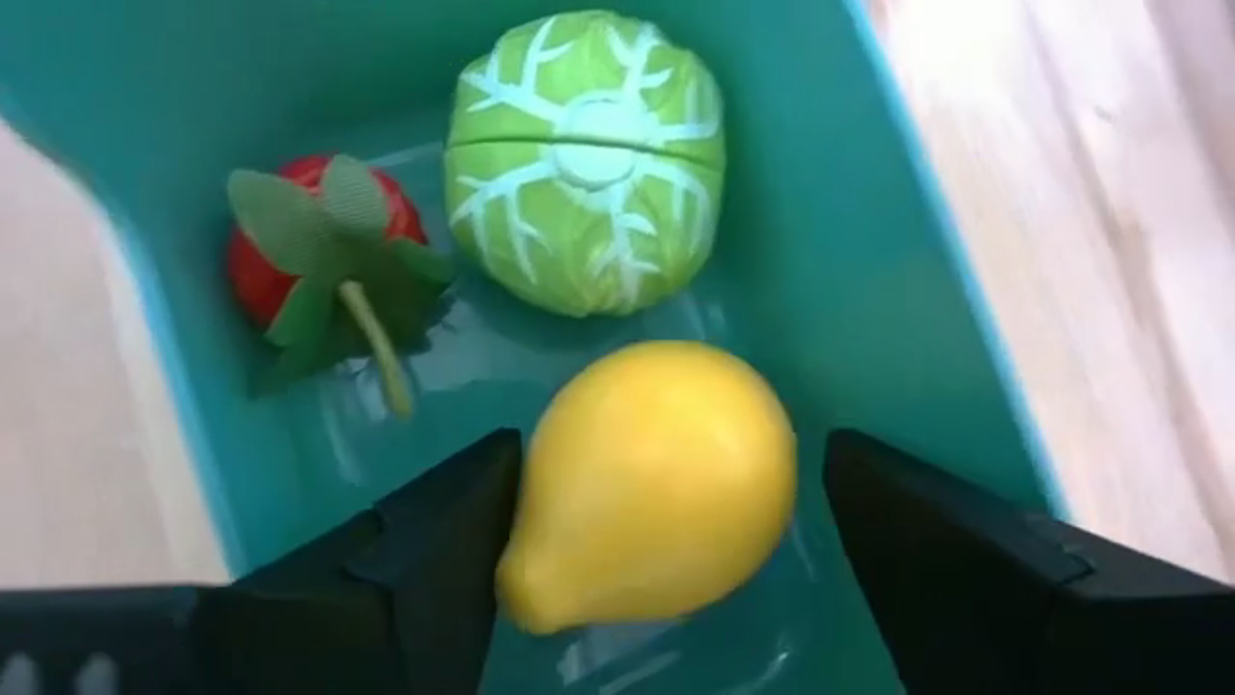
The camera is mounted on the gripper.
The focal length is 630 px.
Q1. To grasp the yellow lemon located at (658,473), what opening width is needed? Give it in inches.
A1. 1.6

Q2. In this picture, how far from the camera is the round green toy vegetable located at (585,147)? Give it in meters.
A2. 0.093

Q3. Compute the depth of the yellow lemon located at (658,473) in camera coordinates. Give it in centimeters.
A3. 8.7

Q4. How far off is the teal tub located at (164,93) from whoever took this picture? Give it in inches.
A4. 3.3

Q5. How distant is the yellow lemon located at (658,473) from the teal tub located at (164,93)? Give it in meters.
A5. 0.086

